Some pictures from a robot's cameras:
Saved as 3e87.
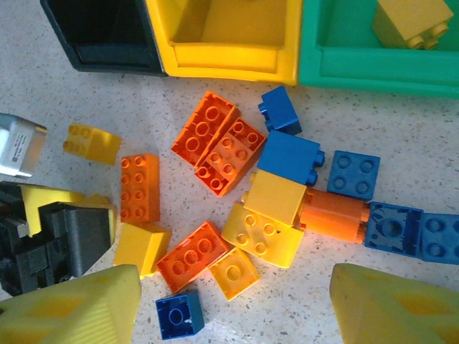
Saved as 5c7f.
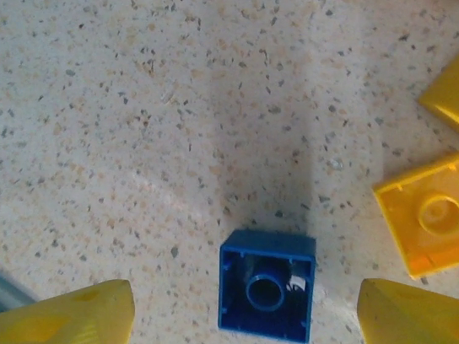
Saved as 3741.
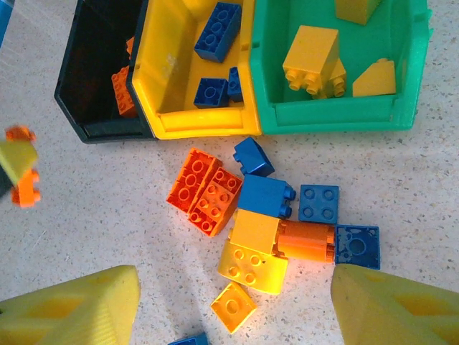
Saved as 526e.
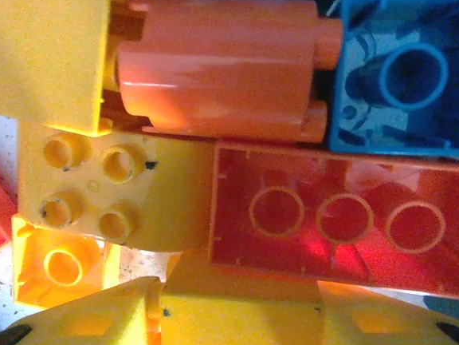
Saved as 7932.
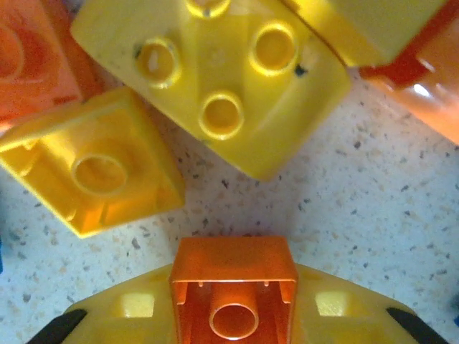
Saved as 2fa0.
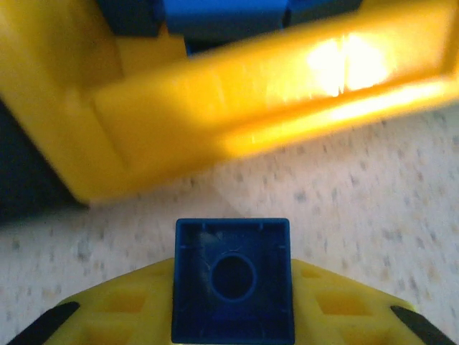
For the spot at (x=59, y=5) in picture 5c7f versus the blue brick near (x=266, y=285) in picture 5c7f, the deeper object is the spot at (x=59, y=5) in picture 5c7f.
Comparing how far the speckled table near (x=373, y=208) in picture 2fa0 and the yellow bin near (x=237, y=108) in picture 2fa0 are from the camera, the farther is the speckled table.
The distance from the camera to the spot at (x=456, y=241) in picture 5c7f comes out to 99mm.
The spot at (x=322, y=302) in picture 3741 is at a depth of 235mm.
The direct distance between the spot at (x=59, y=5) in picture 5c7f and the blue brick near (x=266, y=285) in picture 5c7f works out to 142mm.
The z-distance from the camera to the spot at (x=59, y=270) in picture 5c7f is 162mm.
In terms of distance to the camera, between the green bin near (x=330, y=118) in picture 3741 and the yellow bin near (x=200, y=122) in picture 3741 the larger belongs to the yellow bin.
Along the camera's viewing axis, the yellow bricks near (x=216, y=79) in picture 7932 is 56mm out.
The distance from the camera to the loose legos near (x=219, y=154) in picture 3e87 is 236mm.
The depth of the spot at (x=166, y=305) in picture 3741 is 292mm.
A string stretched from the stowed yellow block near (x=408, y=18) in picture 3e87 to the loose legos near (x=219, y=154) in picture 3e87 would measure 167mm.
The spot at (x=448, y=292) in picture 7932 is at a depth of 101mm.
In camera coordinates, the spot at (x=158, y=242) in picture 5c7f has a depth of 144mm.
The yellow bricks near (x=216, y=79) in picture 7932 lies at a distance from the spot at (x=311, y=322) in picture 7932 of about 56mm.
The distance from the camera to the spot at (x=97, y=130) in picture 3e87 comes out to 270mm.
